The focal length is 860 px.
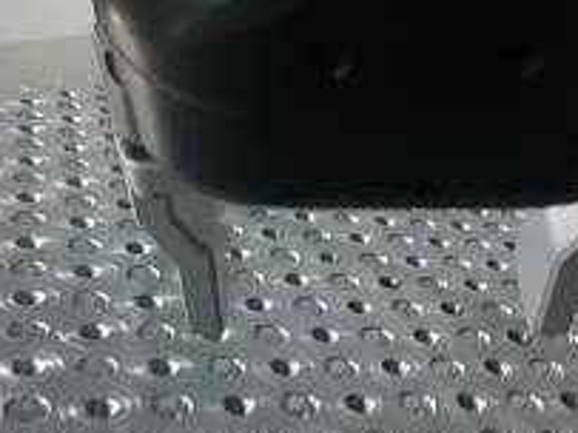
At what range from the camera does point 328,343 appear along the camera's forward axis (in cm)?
21.2

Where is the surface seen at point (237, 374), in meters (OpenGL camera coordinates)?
(-0.012, -0.036, -0.196)

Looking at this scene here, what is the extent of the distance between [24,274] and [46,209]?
0.037 metres

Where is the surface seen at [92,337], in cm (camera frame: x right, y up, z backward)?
(-4.5, -2.8, -19.8)

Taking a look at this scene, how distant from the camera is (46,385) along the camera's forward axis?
0.178m

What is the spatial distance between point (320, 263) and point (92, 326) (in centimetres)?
7.6

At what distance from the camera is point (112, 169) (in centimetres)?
29.0

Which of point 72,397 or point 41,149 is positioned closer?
point 72,397

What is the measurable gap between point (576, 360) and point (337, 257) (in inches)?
2.92

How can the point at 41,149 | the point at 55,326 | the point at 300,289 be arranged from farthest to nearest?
the point at 41,149 > the point at 300,289 > the point at 55,326

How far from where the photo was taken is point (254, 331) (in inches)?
8.32

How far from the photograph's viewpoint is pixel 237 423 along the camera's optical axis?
0.582ft

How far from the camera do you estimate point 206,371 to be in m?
0.192

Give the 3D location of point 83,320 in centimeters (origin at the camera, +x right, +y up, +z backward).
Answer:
(-4.8, -2.4, -20.2)

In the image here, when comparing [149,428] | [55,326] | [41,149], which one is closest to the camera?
[149,428]

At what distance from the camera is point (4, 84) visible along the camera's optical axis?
34.3 centimetres

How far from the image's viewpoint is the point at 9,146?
287 millimetres

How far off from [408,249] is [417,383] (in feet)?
0.246

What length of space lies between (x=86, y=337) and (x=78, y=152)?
11.4 cm

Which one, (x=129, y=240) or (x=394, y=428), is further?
(x=129, y=240)

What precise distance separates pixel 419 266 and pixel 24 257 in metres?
0.114

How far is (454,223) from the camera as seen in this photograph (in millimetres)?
299
